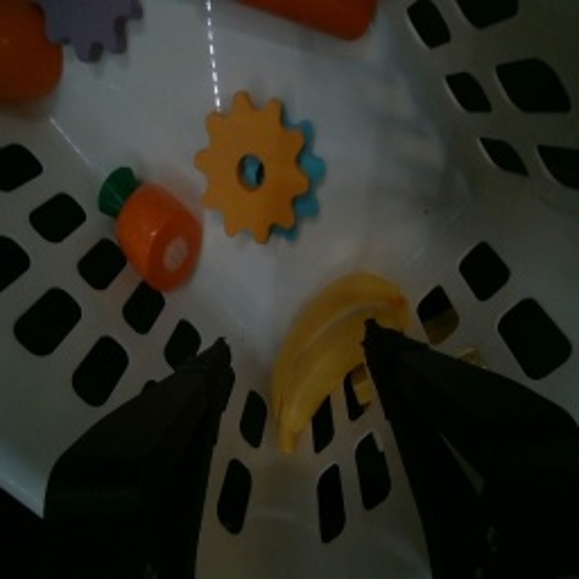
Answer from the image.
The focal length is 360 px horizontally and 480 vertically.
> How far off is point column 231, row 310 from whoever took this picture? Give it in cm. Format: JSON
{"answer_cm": 22.0}
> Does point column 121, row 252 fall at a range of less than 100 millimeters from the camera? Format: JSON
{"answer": false}
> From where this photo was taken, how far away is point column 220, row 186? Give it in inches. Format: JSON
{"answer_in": 7.0}
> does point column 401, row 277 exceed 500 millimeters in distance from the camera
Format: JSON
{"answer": false}
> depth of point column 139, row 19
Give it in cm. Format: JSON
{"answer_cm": 17.2}
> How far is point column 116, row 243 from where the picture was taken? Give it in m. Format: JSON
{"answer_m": 0.189}
